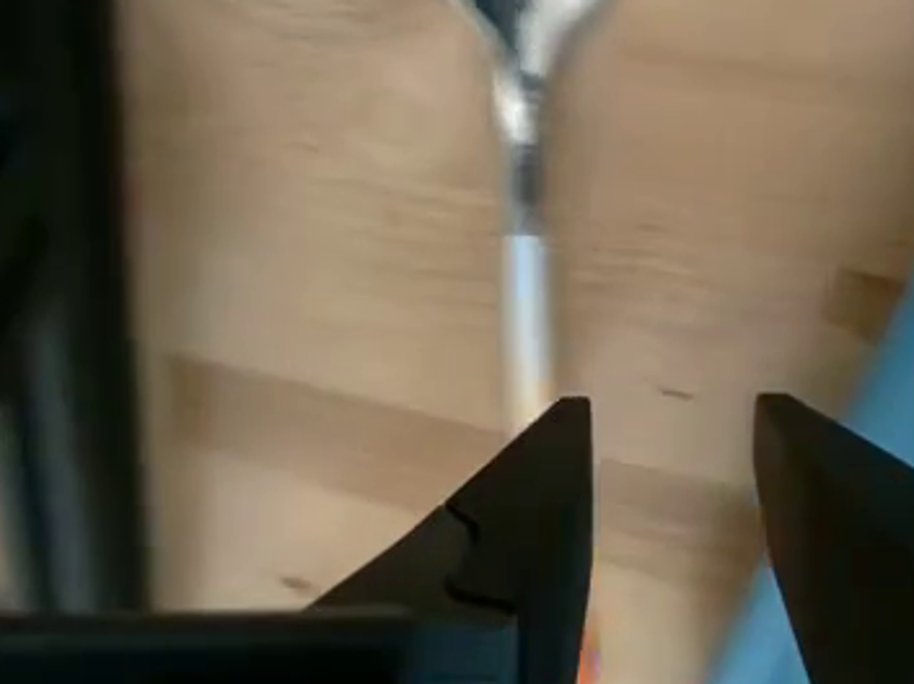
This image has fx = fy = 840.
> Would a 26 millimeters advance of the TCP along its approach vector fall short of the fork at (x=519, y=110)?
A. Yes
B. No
A.
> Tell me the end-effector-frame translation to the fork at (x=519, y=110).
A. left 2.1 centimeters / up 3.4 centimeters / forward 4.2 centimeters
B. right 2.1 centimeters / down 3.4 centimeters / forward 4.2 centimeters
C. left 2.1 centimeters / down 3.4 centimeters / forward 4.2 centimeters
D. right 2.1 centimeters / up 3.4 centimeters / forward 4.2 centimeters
A.
